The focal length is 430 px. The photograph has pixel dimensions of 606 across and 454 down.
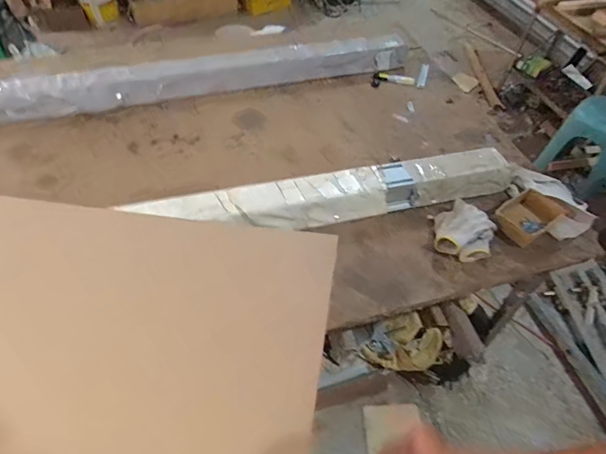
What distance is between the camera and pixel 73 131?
126.1 cm

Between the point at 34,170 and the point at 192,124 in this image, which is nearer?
the point at 34,170

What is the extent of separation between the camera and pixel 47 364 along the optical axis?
84.8cm

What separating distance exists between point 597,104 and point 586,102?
0.057m

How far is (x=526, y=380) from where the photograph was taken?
1683 mm

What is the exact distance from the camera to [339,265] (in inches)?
37.36

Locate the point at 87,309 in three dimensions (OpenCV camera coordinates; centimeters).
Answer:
(-45.0, 17.2, 90.0)

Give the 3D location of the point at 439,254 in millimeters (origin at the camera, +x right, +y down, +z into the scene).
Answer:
(325, 66, 1009)

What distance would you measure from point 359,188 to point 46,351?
0.745 m

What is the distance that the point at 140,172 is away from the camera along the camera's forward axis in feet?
3.671

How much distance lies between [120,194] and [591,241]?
1185 mm

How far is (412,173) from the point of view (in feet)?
3.505

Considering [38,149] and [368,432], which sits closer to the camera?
[38,149]

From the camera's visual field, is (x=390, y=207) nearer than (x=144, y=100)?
Yes

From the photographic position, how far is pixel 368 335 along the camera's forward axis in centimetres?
127.9

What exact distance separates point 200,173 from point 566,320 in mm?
1682

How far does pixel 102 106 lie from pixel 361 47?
87.5 centimetres

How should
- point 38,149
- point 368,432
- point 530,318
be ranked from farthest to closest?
point 530,318 → point 368,432 → point 38,149

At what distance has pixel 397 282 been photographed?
97.4 centimetres

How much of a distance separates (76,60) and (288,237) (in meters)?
1.094

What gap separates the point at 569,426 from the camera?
157.7 centimetres

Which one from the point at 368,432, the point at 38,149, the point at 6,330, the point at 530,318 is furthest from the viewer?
the point at 530,318

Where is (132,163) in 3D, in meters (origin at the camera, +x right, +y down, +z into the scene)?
(-0.450, -0.168, 1.136)
